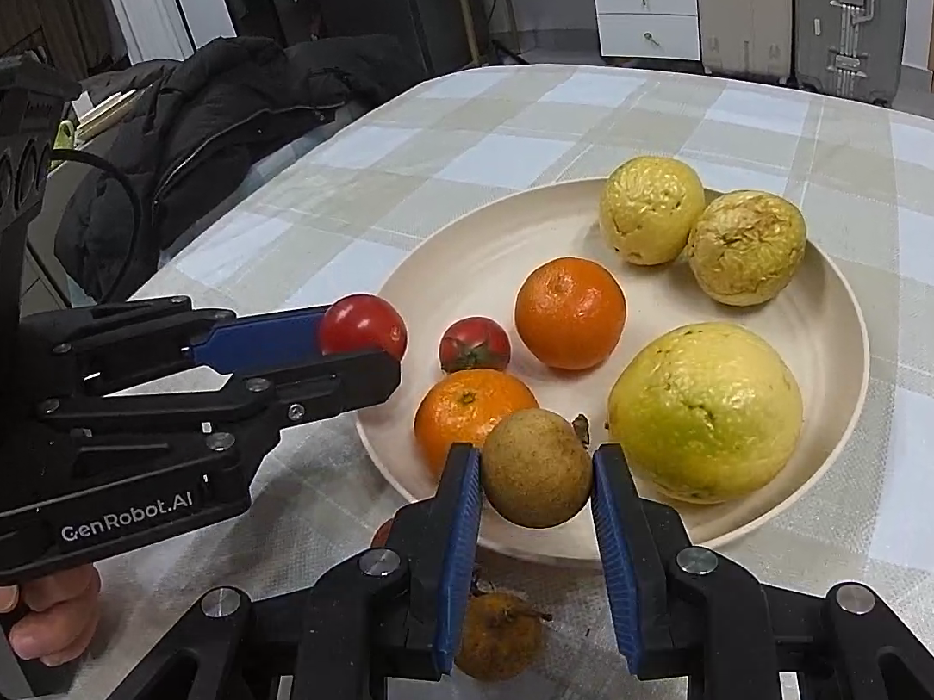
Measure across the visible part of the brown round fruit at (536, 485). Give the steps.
True size ≈ 2.8 cm
Endpoints: (534, 408), (538, 527)
Size in the image = √((538 − 534)² + (527 − 408)²) = 119 px
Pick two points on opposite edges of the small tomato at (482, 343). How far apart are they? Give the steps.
True size ≈ 2.7 cm
Endpoints: (440, 346), (509, 342)
Size in the image = √((509 − 440)² + (346 − 342)²) = 69 px
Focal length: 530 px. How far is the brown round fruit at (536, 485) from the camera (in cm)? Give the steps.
Depth = focal length × true size ÷ size in the image = 530 × 2.8 ÷ 119 = 12.5 cm
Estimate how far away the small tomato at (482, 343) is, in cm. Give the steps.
Depth = focal length × true size ÷ size in the image = 530 × 2.7 ÷ 69 = 20.7 cm
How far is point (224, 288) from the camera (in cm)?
31.8
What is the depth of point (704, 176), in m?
0.324
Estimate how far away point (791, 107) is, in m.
0.384
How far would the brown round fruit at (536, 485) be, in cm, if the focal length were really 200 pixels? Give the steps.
Depth = focal length × true size ÷ size in the image = 200 × 2.8 ÷ 119 = 4.7 cm
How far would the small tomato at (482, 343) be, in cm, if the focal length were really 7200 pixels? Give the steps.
Depth = focal length × true size ÷ size in the image = 7200 × 2.7 ÷ 69 = 281.7 cm
